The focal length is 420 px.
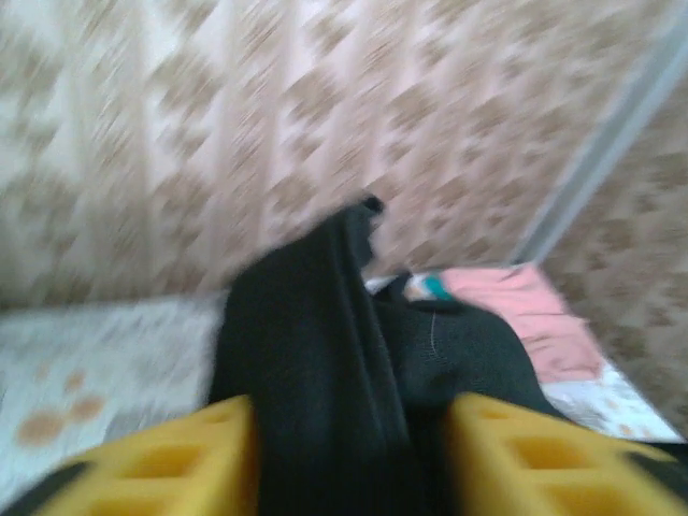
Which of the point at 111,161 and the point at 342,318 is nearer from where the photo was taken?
the point at 342,318

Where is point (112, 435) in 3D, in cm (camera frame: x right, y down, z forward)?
(-24.5, 18.5, 43.2)

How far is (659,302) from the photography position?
699 millimetres

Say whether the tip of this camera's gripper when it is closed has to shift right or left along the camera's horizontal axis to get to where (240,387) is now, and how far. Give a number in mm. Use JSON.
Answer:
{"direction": "left", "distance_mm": 25}

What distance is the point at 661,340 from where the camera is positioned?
0.700 m

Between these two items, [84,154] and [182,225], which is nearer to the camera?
[84,154]

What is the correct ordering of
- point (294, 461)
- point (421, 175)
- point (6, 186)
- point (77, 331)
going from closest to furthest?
point (294, 461) → point (6, 186) → point (77, 331) → point (421, 175)

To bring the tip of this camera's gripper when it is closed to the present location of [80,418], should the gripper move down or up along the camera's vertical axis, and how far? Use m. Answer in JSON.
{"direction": "down", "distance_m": 0.134}

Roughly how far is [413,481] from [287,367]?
32mm

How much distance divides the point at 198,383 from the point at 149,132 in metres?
0.292

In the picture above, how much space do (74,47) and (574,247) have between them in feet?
2.796

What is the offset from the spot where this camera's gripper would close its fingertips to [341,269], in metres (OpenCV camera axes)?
(-0.003, -0.032, 0.005)

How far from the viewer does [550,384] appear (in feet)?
2.100

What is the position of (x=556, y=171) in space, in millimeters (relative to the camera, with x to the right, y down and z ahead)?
(390, -163, 778)

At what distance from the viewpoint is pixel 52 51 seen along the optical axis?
364 mm

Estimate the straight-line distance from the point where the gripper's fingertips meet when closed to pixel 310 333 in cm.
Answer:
2.1

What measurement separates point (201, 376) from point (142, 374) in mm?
67

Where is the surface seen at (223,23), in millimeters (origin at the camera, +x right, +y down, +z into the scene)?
(-121, -228, 401)

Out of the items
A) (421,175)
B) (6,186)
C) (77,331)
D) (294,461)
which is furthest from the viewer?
(421,175)

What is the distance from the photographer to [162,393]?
1.574 feet

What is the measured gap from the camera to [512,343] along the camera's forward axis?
11.0cm

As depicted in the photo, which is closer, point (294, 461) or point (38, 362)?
point (294, 461)

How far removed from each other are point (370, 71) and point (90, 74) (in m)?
0.293

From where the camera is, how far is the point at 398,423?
79 mm

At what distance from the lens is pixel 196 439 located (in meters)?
0.071

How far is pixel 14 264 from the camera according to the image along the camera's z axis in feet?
1.579

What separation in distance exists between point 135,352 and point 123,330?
0.038m
